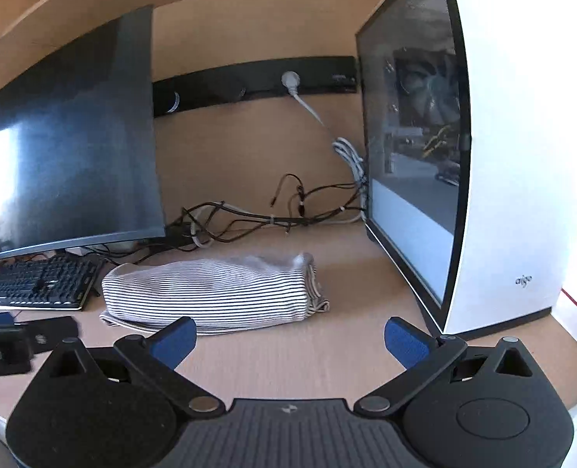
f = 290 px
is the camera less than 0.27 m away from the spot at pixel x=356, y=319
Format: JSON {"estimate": false}
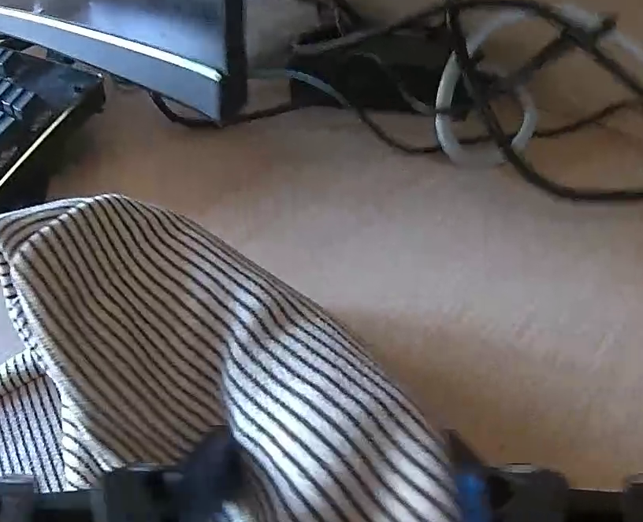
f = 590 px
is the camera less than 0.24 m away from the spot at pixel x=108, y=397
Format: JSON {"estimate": true}
